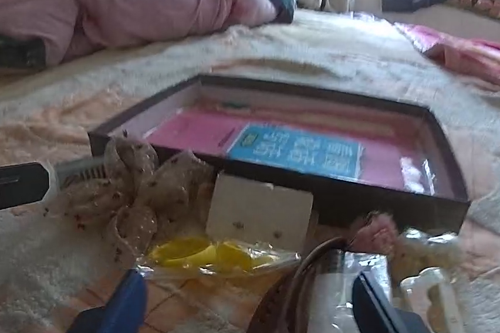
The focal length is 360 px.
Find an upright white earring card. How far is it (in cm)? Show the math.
Location: (259, 211)
Edges: (211, 204), (308, 226)
Apparent size = sqrt((308 - 211)^2 + (226 - 204)^2) = 99 px
Actual size ≈ 6.4 cm
Depth = focal length * actual size / apparent size = 360 * 6.4 / 99 = 23.3 cm
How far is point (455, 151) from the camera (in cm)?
37.9
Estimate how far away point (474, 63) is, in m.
0.685
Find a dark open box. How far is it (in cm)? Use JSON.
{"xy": [446, 206], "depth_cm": 21.3}
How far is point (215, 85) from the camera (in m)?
0.463
